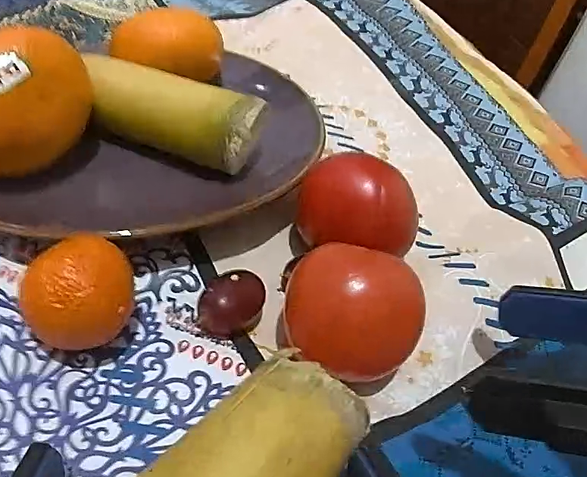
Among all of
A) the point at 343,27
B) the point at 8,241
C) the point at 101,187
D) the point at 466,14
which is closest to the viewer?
the point at 8,241

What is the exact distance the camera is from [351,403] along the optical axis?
110 millimetres

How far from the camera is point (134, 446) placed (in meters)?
0.117

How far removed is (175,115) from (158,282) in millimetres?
74

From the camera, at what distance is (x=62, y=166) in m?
0.193

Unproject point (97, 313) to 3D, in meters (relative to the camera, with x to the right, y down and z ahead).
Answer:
(-0.056, 0.020, 0.123)

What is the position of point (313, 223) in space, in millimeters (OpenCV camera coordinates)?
(7, -6, 174)

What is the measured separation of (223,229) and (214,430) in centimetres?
10.2

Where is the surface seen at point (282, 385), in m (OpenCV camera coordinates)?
(-0.002, 0.035, 0.108)

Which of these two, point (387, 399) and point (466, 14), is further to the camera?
point (466, 14)

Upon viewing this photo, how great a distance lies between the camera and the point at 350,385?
15.0cm

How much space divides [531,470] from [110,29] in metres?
0.371

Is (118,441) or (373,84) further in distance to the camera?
(373,84)

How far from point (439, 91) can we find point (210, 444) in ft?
0.889

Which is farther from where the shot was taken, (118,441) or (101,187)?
(101,187)

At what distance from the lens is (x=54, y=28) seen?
29.8 centimetres

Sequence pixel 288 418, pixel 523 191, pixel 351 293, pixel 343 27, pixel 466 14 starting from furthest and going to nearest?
pixel 466 14, pixel 343 27, pixel 523 191, pixel 351 293, pixel 288 418

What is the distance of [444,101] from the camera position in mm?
287

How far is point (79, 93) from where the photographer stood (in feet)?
0.574

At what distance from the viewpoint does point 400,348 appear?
14.0 centimetres

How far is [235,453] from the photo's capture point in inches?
3.66

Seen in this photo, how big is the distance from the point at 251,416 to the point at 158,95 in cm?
14.8

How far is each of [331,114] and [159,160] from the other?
106 millimetres
